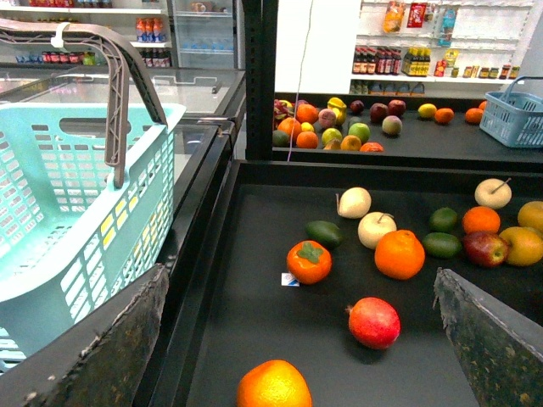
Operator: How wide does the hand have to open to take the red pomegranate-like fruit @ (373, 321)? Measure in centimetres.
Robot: approximately 7.7 centimetres
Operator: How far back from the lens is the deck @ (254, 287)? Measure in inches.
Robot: approximately 26.3 inches
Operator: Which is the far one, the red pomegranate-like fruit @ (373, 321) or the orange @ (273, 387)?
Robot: the red pomegranate-like fruit
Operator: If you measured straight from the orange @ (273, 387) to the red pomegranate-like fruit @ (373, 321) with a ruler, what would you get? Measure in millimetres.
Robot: approximately 194 millimetres
